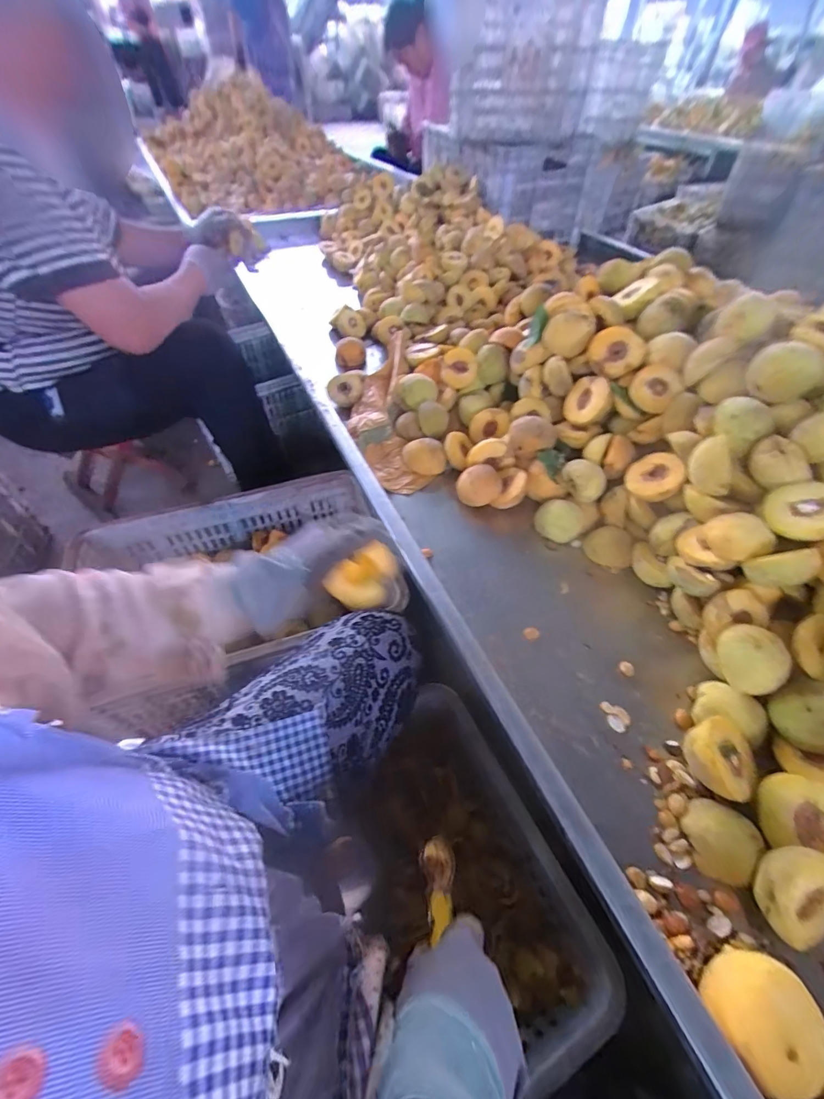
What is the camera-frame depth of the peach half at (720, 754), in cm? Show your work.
Opposite edges: (721, 716), (721, 798)
Actual size parallel to the image plane: about 7.5 cm
Apparent size = 798 - 716 = 82 px
Focal length: about 430 px
Depth = focal length * actual size / apparent size = 430 * 7.5 / 82 = 39.3 cm
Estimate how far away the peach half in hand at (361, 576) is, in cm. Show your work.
Opposite edges: (331, 597), (394, 556)
Actual size parallel to the image plane: about 7.5 cm
Apparent size = sqrt((394 - 331)^2 + (597 - 556)^2) = 75 px
Depth = focal length * actual size / apparent size = 430 * 7.5 / 75 = 43.0 cm
